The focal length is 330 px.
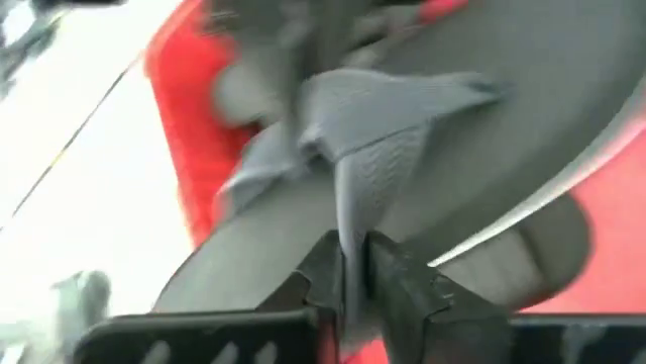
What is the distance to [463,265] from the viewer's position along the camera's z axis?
0.316m

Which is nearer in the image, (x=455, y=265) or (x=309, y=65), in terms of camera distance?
(x=309, y=65)

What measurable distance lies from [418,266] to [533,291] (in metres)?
0.288

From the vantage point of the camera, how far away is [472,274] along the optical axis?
0.312 metres

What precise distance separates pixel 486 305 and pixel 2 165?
4738mm

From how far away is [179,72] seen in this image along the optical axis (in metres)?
0.401

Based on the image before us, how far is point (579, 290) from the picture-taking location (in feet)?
0.970

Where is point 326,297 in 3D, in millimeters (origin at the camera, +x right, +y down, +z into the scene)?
(0, 22, 64)

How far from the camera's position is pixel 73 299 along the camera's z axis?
215.3 cm

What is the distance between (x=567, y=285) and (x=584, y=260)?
0.027 meters

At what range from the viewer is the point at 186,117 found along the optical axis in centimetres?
39.3

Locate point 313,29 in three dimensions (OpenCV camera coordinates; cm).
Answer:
(-0.6, -7.3, 15.4)

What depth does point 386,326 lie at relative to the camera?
8.8cm

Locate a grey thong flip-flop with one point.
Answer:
(474, 152)

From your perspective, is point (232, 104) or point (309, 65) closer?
point (309, 65)

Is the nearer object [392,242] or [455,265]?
[392,242]

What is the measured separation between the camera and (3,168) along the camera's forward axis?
336.3 centimetres

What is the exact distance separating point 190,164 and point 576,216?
0.388m
